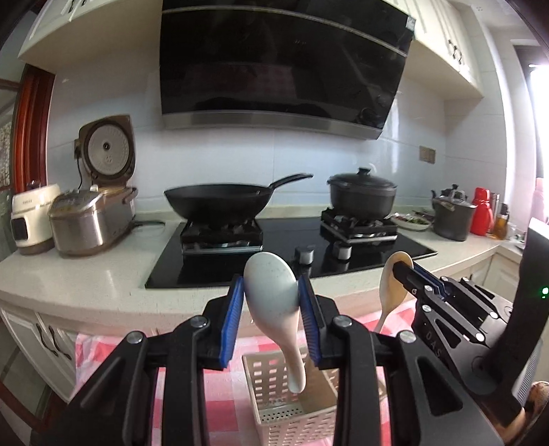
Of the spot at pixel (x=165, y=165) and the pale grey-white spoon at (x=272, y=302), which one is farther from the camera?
The spot at pixel (x=165, y=165)
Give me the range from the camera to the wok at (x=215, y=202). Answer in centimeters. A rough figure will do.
49 centimeters
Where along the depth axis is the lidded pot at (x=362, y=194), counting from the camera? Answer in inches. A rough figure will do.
24 inches
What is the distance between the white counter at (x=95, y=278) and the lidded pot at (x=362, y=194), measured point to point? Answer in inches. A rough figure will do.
30 inches
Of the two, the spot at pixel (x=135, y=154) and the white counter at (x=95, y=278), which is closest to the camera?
The white counter at (x=95, y=278)
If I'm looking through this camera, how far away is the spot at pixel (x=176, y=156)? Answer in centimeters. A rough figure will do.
79 centimeters
